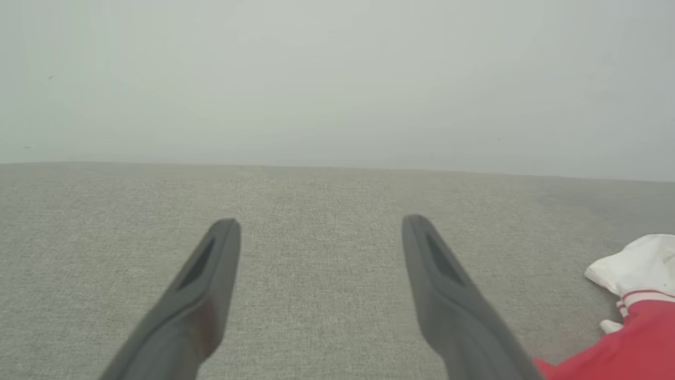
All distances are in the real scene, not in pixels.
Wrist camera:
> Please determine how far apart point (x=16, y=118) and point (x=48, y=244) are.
40.3 centimetres.
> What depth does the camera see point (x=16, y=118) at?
60.3 centimetres.
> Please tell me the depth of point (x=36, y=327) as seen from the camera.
25.1 centimetres.
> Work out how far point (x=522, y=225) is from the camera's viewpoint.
39.4 centimetres.
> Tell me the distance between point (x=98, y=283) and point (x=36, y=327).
4.5 centimetres.
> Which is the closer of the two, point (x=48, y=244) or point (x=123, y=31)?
Point (x=48, y=244).
